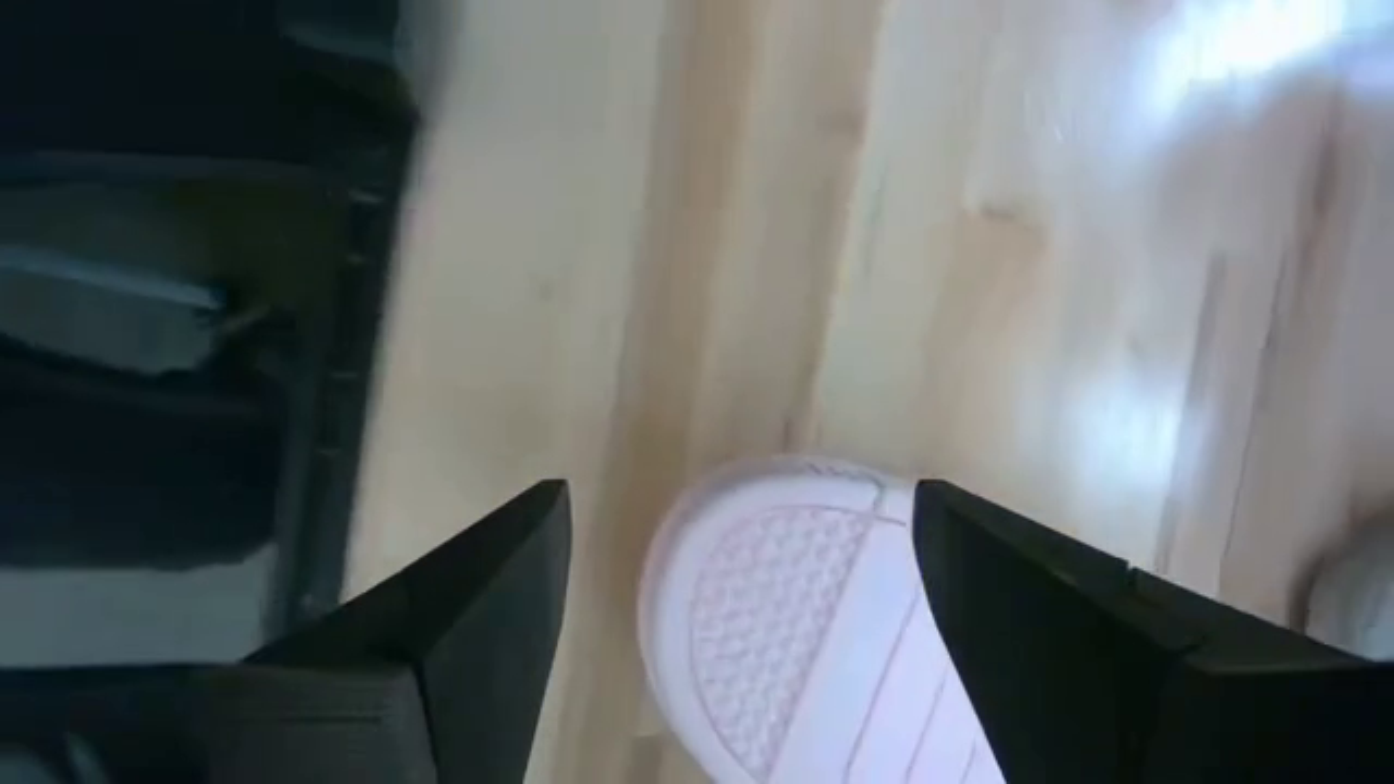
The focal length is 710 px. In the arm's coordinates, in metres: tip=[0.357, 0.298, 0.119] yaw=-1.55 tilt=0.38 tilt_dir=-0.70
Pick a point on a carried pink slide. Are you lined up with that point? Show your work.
Carried pink slide: at (806, 684)
Where the gripper would land: (632, 418)
Error right in the image ~ 0.033 m
Error up in the image ~ -0.061 m
Image right, in the arm's axes = (cos(yaw), sin(yaw)) = (cos(-1.55), sin(-1.55)) = (0.021, -1.000)
Image up, in the arm's axes = (-sin(yaw), cos(yaw)) = (1.000, 0.021)
Move = error right * image right + error up * image up = 0.033 * (0.021, -1.000) + (-0.061) * (1.000, 0.021) = (-0.060, -0.034) m
Goal = tip + move = (0.357, 0.298) + (-0.060, -0.034) = (0.297, 0.264) m
Distance to move = sqrt((-0.060)**2 + (-0.034)**2) = 0.069 m
Lined up (within 0.02 m)? 0.069 >= 0.02, so no
